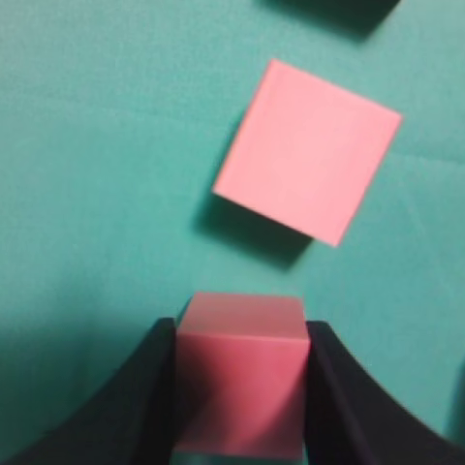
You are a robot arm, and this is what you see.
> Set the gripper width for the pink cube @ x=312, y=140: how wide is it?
approximately 2.9 cm
